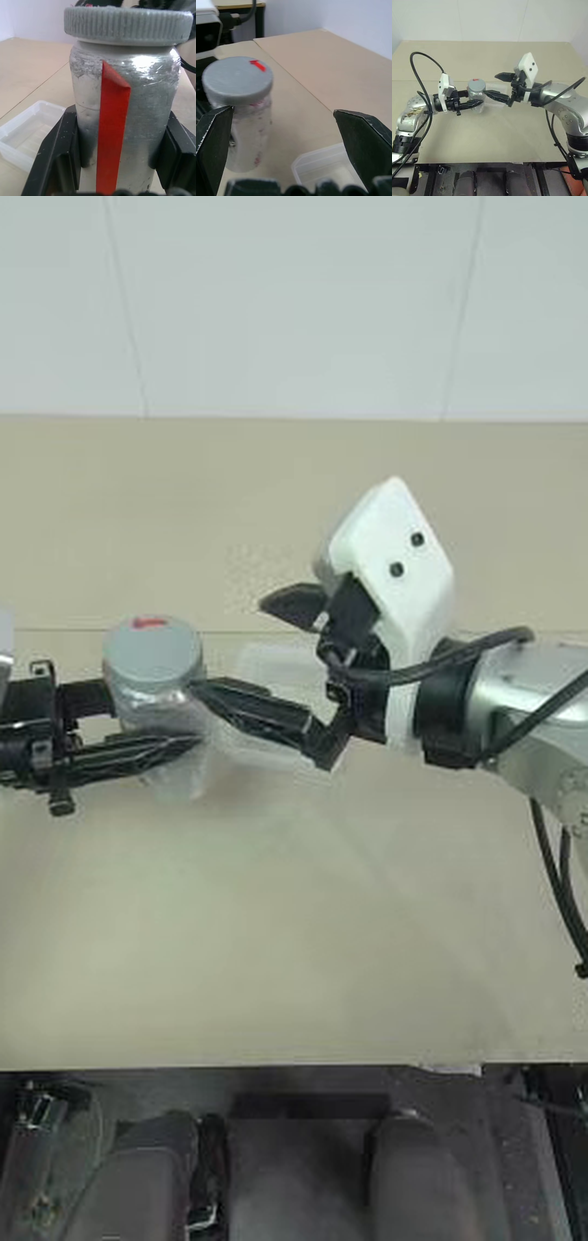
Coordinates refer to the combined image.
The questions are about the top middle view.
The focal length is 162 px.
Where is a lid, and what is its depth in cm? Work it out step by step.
Position in the image: (237, 79)
Edge pixels: (202, 83), (272, 78)
Span in pixels = √((272 − 202)² + (83 − 78)²) = 70 px
Physical span ≈ 4.8 cm
Depth = focal length × physical span / span in pixels = 162 × 4.8 / 70 = 11.1 cm
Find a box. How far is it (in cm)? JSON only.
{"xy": [324, 167], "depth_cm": 26.1}
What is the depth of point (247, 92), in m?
0.10
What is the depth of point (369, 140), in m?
0.07
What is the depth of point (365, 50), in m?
0.68
